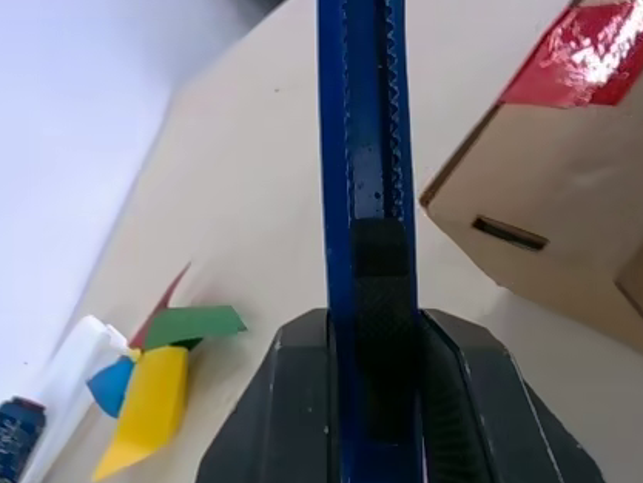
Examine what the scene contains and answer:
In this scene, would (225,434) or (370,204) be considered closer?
(225,434)

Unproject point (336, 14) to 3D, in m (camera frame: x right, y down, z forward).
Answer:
(0.002, -0.036, 0.099)

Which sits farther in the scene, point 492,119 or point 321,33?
point 492,119

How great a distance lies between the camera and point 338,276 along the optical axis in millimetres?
91

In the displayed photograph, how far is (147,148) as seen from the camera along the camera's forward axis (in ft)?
2.708

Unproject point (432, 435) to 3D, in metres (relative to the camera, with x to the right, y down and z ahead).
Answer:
(0.015, 0.026, 0.080)

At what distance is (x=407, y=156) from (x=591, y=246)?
2.66 inches

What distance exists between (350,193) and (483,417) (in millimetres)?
42

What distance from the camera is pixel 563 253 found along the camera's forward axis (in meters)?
0.147

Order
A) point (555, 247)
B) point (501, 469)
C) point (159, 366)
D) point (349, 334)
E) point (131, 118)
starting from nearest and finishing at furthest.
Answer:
1. point (501, 469)
2. point (349, 334)
3. point (555, 247)
4. point (159, 366)
5. point (131, 118)

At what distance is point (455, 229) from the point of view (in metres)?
0.187

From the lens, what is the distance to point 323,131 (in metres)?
0.099

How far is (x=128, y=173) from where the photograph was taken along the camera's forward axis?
81.0 cm

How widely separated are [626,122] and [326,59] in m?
0.095

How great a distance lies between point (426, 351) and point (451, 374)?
0.034 feet

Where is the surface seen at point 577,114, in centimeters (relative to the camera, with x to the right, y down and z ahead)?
(7.1, -3.5, 16.9)

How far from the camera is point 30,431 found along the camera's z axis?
0.412 m

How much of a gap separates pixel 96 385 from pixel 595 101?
355 millimetres

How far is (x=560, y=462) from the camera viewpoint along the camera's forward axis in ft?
0.205

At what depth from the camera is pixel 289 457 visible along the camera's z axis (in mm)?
62

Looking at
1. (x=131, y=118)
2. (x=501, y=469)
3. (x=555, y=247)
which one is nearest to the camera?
(x=501, y=469)

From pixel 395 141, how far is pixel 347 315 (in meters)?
0.030

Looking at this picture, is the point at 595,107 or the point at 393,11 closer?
the point at 393,11
